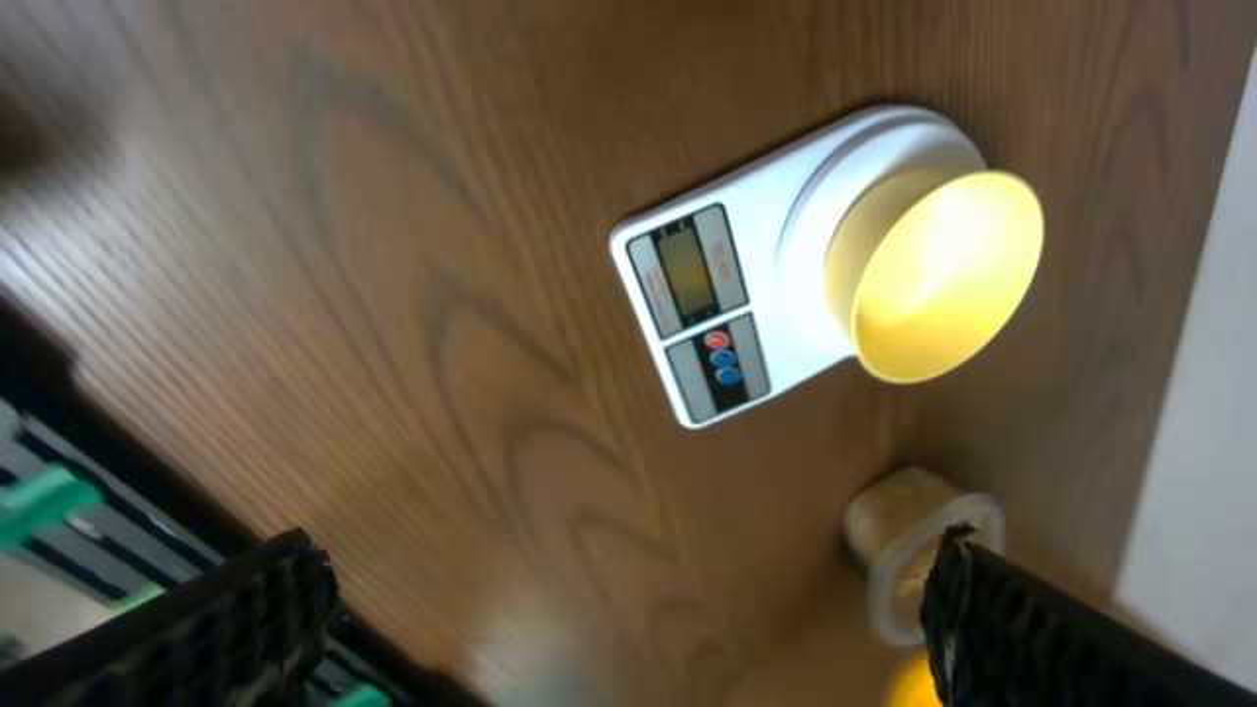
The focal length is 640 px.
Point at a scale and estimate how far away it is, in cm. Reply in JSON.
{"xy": [743, 262], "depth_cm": 35.1}
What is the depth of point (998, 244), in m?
0.34
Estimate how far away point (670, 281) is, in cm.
34.7
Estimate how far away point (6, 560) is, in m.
0.30
